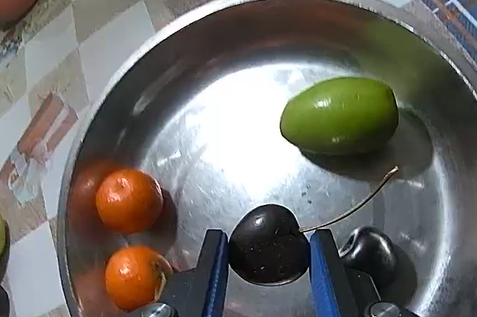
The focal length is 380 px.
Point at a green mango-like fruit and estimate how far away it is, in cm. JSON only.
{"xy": [344, 115], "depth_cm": 16.4}
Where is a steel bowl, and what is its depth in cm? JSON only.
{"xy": [191, 112], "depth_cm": 22.7}
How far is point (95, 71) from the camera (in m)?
0.265
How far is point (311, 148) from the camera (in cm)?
18.1
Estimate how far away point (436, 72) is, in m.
0.163
